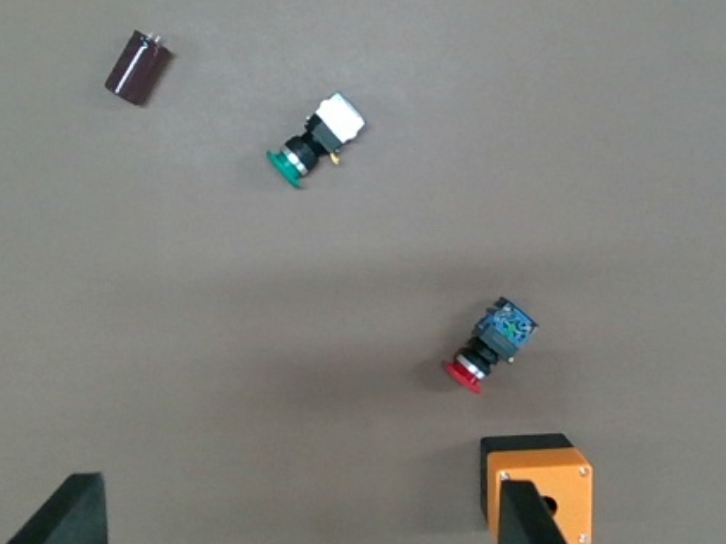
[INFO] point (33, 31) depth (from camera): 0.524m
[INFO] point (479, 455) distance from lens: 0.598m
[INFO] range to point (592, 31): 0.538m
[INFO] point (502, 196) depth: 0.559m
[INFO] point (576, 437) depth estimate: 0.598m
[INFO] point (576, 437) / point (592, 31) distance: 0.347m
